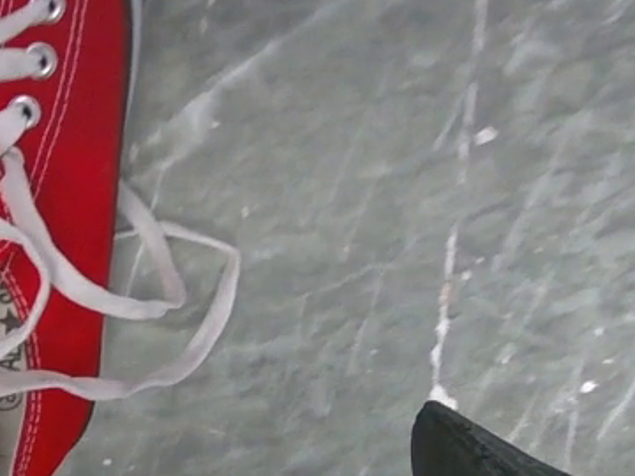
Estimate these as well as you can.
> What's the depth to the point at (177, 406)?
1: 151 millimeters 2: 73 millimeters 3: 650 millimeters 4: 313 millimeters
4
> Kindly provide the distance between the point at (514, 360) and the point at (249, 9).
1: 347 millimeters 2: 200 millimeters
2
> Does the point at (602, 140) or the point at (249, 9) sit farther from the camera?
1: the point at (249, 9) 2: the point at (602, 140)
2
> Check the photo: how much farther is the point at (514, 360) than the point at (395, 83)?
1: 56 millimeters 2: 29 millimeters
1
> At what distance from the camera does the point at (327, 282) appear?
1: 322 millimeters 2: 221 millimeters 3: 469 millimeters 4: 152 millimeters
1
> What's the z-distance of the point at (438, 140) from the camera?
1: 193 millimeters 2: 116 millimeters 3: 323 millimeters
3
